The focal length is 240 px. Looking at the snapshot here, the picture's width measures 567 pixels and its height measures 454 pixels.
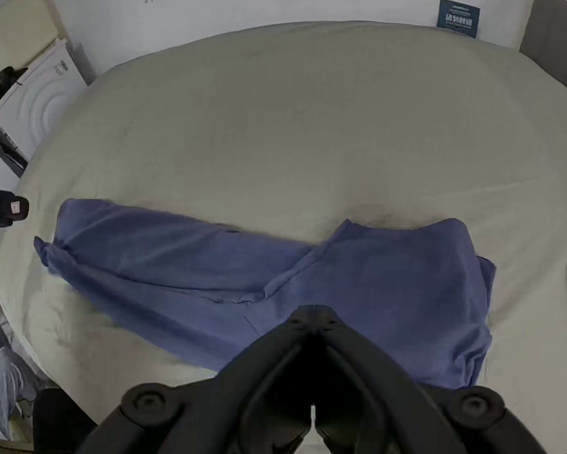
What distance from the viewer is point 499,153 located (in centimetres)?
23.4

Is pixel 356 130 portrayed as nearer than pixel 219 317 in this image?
No

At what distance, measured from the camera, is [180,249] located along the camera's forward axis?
0.802 feet

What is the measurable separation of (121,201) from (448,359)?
0.45 metres

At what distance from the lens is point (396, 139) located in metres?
0.28

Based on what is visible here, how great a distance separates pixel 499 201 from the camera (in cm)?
20.9

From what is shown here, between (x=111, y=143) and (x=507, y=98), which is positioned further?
(x=111, y=143)

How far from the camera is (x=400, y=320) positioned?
6.24 inches

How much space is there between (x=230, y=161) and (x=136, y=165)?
0.640 ft

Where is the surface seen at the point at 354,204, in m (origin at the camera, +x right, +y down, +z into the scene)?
(0.078, -0.025, 0.251)

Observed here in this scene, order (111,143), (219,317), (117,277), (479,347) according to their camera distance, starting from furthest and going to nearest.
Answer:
1. (111,143)
2. (117,277)
3. (219,317)
4. (479,347)

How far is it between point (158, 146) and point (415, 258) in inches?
16.67

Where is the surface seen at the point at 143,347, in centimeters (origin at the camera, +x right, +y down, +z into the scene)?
(-16.4, 14.0, 22.4)

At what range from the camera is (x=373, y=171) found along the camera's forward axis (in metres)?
0.27

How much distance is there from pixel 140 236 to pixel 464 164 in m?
0.42

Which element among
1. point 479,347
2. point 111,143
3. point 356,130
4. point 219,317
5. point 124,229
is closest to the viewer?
point 479,347

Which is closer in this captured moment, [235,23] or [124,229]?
[124,229]

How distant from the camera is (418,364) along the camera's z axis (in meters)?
0.14

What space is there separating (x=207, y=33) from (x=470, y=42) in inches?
40.22

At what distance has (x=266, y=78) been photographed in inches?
16.55

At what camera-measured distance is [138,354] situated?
221mm

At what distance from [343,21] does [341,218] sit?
0.77 meters

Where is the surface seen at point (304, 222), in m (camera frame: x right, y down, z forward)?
(0.023, -0.005, 0.253)
